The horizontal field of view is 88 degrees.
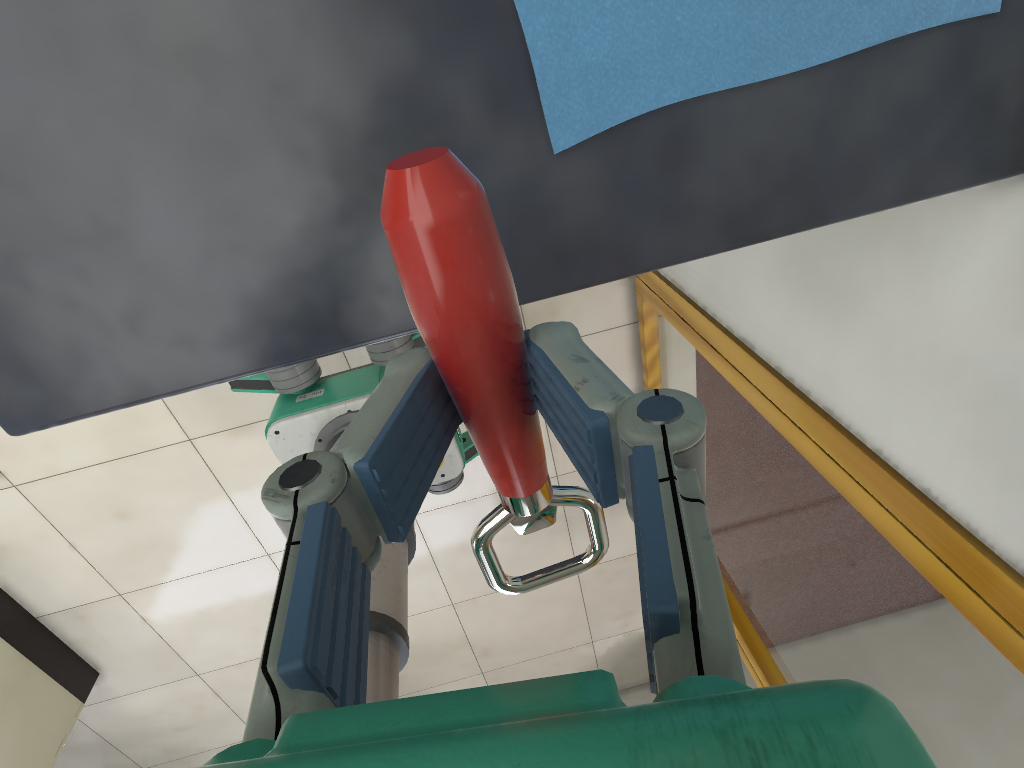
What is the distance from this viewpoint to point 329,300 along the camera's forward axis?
0.336m

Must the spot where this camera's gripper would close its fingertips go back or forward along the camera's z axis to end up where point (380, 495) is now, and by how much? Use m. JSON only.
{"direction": "back", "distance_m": 0.026}

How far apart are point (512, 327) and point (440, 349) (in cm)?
1.6

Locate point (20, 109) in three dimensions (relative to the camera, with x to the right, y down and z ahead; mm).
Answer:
(-242, -135, 262)

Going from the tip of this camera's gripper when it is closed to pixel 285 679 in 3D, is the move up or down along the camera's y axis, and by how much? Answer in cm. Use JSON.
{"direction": "down", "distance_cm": 3.4}

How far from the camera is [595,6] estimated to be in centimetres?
27.8

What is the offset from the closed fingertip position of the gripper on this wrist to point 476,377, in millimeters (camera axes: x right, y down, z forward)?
(-2, -4, -11)

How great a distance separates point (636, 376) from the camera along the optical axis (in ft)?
4.865

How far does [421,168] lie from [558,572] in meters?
0.134

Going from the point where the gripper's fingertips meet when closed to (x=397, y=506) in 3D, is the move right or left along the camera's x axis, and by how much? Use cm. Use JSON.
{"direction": "left", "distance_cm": 1.7}

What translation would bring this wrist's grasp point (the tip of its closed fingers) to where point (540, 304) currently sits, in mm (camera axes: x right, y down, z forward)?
(76, -201, 1197)

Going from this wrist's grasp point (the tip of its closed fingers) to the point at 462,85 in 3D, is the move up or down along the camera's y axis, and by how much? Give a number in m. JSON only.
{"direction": "up", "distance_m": 0.164}

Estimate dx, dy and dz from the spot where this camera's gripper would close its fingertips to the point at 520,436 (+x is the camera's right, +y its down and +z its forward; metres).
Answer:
(0.007, 0.010, 0.003)

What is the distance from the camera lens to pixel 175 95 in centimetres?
26.9

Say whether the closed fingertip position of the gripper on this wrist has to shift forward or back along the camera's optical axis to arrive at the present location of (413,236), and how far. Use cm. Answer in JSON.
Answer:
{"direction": "back", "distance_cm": 3.0}

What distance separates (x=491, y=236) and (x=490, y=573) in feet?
0.360

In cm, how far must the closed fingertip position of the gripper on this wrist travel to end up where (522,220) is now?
22.9

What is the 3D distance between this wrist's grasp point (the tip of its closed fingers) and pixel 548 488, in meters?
0.037

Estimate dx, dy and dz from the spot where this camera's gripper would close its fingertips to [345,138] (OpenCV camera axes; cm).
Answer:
(-8.6, -13.7, 16.4)

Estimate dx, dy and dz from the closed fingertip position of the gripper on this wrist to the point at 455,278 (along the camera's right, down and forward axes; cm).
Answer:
(-0.6, -2.3, -2.6)
